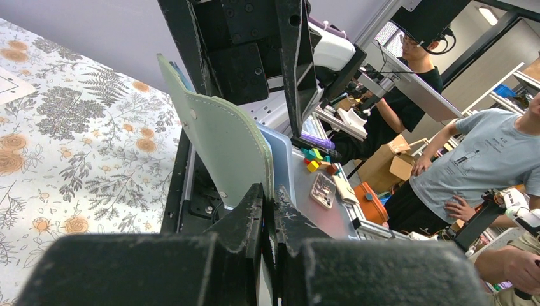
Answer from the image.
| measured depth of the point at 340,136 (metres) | 1.51 |
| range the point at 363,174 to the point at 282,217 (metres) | 3.40 |
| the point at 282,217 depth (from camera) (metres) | 0.10 |
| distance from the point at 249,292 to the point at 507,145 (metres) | 1.57 |
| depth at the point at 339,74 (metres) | 0.55 |
